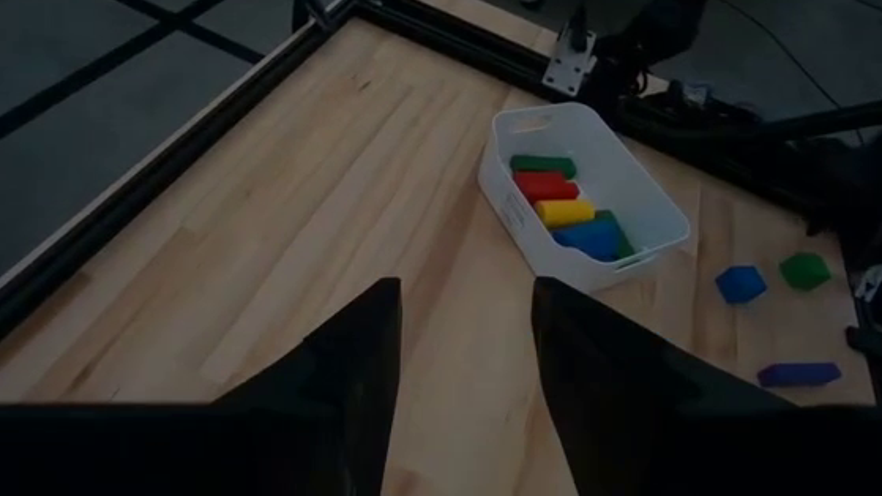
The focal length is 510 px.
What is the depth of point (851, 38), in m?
3.48
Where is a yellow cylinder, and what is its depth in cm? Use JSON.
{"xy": [560, 212], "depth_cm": 53.3}
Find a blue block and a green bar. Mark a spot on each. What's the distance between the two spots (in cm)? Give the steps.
Blue block: pixel (786, 375), depth ≈ 48.5 cm
Green bar: pixel (526, 163), depth ≈ 59.1 cm
Difference across the image ≈ 31.4 cm
Depth difference = 59.1 - 48.5 = 10.6 cm
Total distance = sqrt(difference across the image^2 + depth difference^2) = sqrt(31.4^2 + 10.6^2) = 33.1 cm
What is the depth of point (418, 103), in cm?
64.7
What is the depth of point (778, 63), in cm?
300.4
